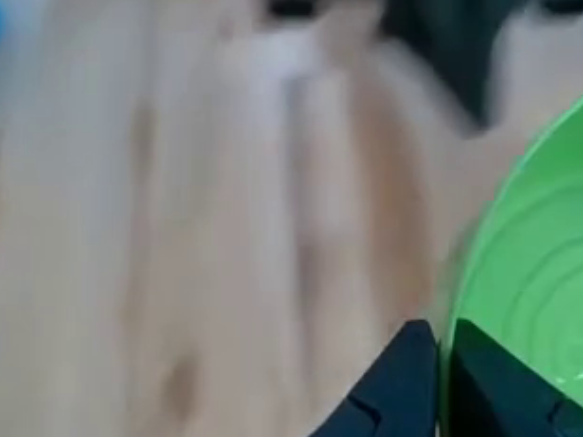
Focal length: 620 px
Query: From this vantage point, how far off is pixel column 247, row 352? I need it in inches.
Result: 13.8 inches
Query: How far is pixel column 237, row 118 from me, looking through this camera? I need it in inches.
Result: 17.3 inches
Query: how far away is pixel column 53, row 403 from the camera in this shot
I need it in inches.
Result: 13.7 inches
Query: So how far is pixel column 53, row 403 from pixel column 247, row 352? I need it in inches.
Result: 4.2 inches
Query: distance camera pixel column 328, row 403
I need it in inches.
Result: 13.0 inches
Query: depth check: pixel column 260, row 44 vs pixel column 371, row 311, which is farther
Result: pixel column 260, row 44
Query: Kindly provide the distance between pixel column 237, row 118 and pixel column 260, row 44. I need it in inches.
Result: 2.8 inches
